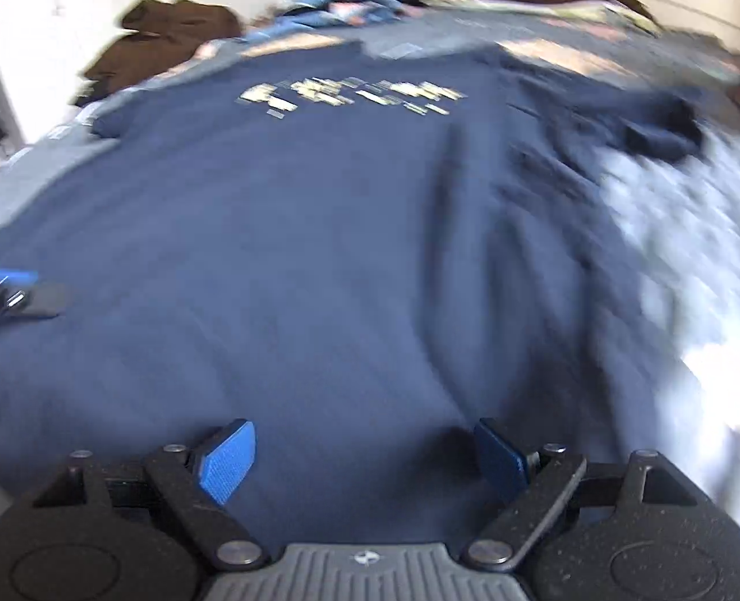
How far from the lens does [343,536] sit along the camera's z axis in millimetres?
120

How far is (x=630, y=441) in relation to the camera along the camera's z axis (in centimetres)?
12.6

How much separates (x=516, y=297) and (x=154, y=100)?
0.478 m

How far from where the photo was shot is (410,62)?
479 mm

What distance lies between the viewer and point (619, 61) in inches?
23.39

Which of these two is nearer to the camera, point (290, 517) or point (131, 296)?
point (290, 517)

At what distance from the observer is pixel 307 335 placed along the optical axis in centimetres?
17.6

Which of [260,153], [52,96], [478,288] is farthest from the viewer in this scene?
[52,96]

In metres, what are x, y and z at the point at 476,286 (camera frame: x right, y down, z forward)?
(0.047, -0.007, 0.187)

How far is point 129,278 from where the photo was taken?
0.707 feet

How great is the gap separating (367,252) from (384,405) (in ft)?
0.288

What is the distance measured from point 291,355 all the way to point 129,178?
0.868ft

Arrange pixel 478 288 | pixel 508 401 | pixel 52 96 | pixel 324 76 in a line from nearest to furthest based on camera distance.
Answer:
pixel 508 401 < pixel 478 288 < pixel 324 76 < pixel 52 96

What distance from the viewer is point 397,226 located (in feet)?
0.745

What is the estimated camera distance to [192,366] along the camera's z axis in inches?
6.56

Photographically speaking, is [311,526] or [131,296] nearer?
[311,526]

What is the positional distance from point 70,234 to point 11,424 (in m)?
0.170

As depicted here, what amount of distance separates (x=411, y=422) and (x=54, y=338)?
0.192m

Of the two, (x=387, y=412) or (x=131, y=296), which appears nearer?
(x=387, y=412)

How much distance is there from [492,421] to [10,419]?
0.723ft

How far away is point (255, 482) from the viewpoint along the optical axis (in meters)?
0.131

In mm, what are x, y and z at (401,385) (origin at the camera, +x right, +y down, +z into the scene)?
(11, 31, 154)

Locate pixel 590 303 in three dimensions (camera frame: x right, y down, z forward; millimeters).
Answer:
(96, 0, 170)
